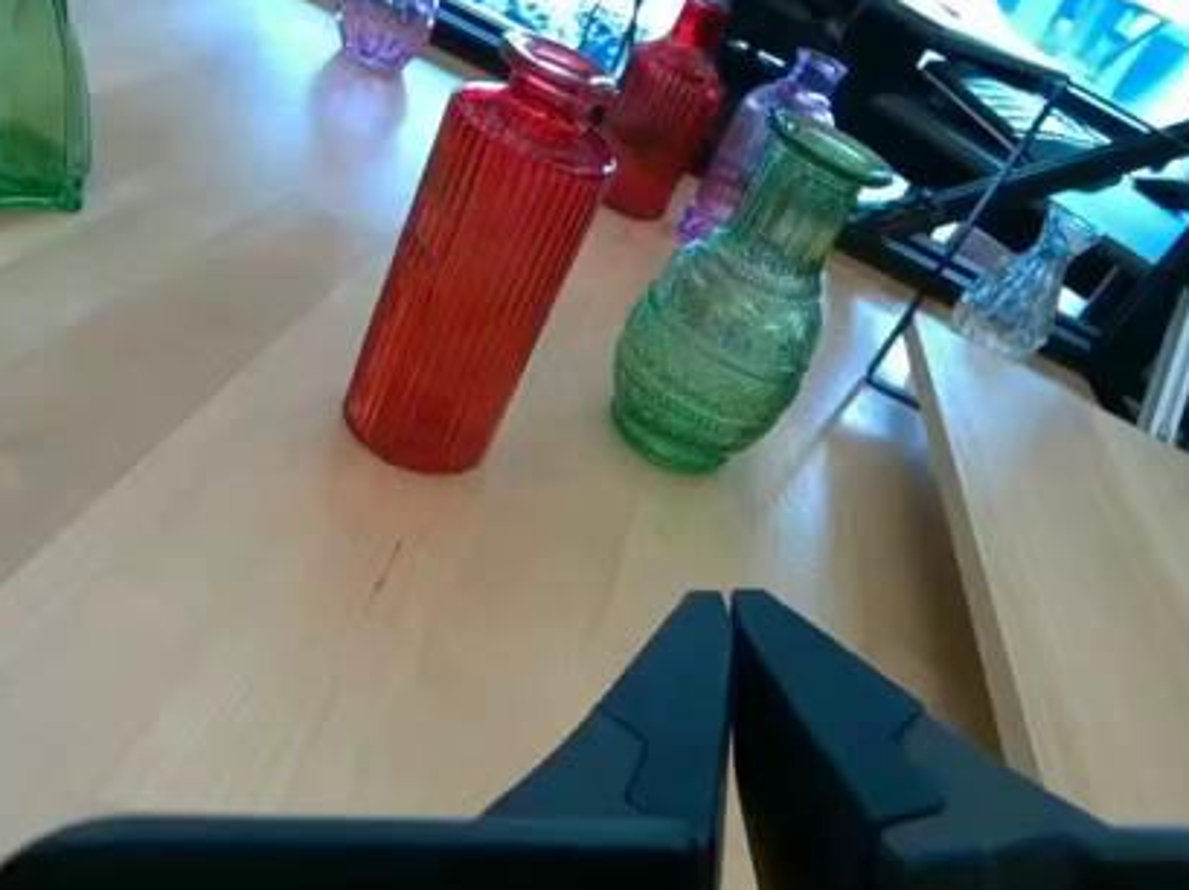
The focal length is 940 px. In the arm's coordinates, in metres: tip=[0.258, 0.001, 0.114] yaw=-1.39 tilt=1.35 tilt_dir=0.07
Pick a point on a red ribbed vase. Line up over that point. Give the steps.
Red ribbed vase: pixel (475, 283)
Going straight down, the gripper lands: below the image
Error right in the image ≈ -0.037 m
Error up in the image ≈ 0.177 m
Image right, in the arm's axes = (cos(yaw), sin(yaw)) = (cos(-1.39), sin(-1.39)) = (0.180, -0.984)
Image up, in the arm's axes = (-sin(yaw), cos(yaw)) = (0.984, 0.180)
Move = error right · image right + error up · image up = -0.037 · (0.180, -0.984) + 0.177 · (0.984, 0.180) = (0.168, 0.068) m
New position = tip + move = (0.258, 0.001) + (0.168, 0.068) = (0.426, 0.069) m
Length of the move = √(0.168² + 0.068²) = 0.181 m
Lined up already (within 0.02 m)? 0.181 ≥ 0.02, so no
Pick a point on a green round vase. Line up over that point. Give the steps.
Green round vase: pixel (739, 301)
Going straight down, the gripper lands: below the image
Error right in the image ≈ 0.053 m
Error up in the image ≈ 0.235 m
Image right, in the arm's axes = (cos(yaw), sin(yaw)) = (cos(-1.39), sin(-1.39)) = (0.180, -0.984)
Image up, in the arm's axes = (-sin(yaw), cos(yaw)) = (0.984, 0.180)
Move = error right · image right + error up · image up = 0.053 · (0.180, -0.984) + 0.235 · (0.984, 0.180) = (0.241, -0.010) m
New position = tip + move = (0.258, 0.001) + (0.241, -0.010) = (0.499, -0.009) m
Length of the move = √(0.241² + (-0.010)²) = 0.241 m
Lined up already (within 0.02 m)? 0.241 ≥ 0.02, so no
